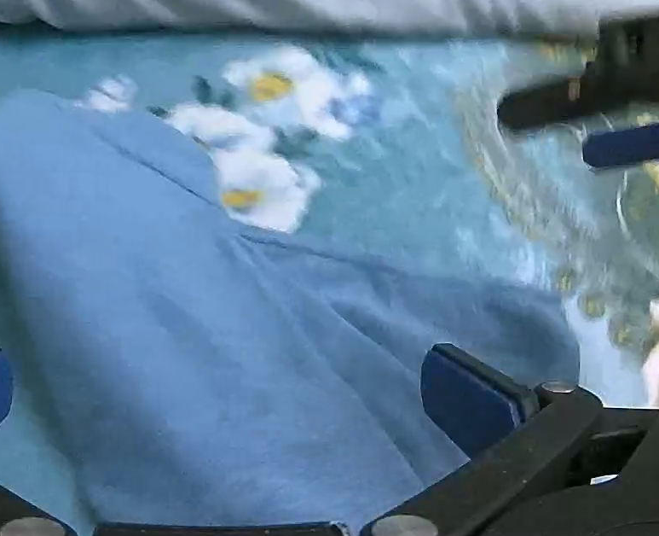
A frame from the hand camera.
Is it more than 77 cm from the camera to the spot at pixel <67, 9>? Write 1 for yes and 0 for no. 0
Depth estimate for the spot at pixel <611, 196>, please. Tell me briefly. Depth: 43.5 cm.
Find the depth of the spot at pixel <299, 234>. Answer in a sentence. It's roughly 35.6 cm from the lens.
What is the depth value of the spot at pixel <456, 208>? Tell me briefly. Looks like 39.4 cm.
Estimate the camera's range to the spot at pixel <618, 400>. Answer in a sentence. Its depth is about 36.2 cm.
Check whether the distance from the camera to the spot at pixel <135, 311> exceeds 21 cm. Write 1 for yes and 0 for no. 1
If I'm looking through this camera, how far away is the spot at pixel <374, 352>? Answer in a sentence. The depth is 33.4 cm.
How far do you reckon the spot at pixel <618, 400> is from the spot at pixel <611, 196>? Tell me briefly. Around 15.3 cm, point to point.
